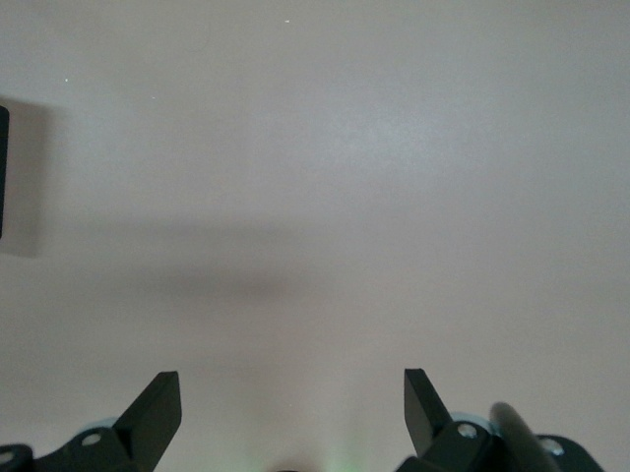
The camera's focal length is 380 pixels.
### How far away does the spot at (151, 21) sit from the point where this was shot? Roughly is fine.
0.59 m

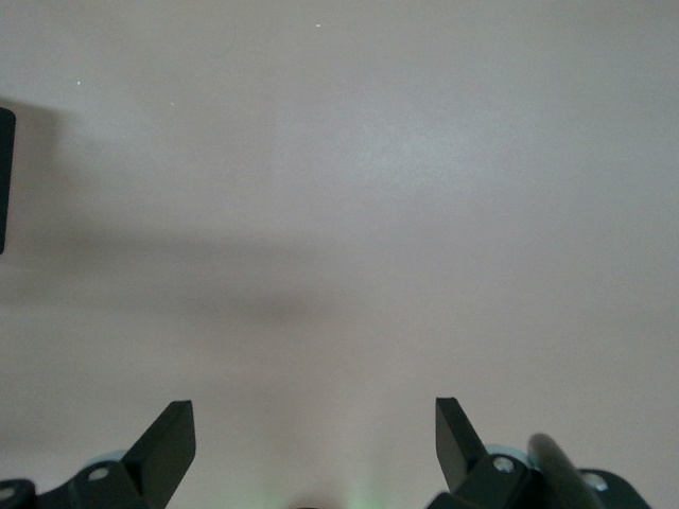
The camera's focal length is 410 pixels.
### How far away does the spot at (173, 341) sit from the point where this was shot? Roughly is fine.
0.67 m

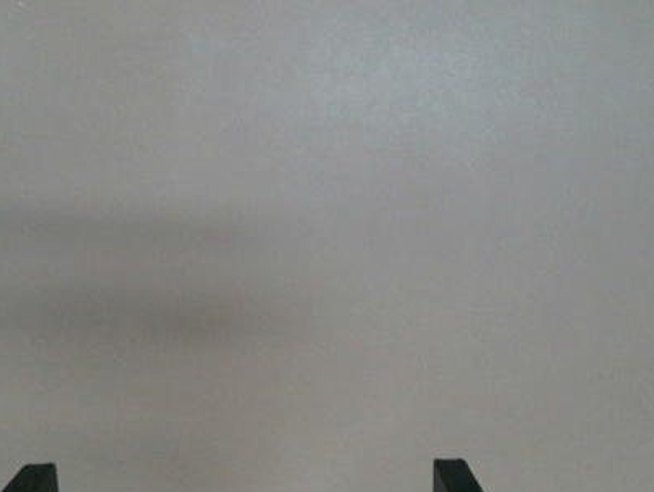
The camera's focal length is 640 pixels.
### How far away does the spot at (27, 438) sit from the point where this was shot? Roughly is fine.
0.66 m

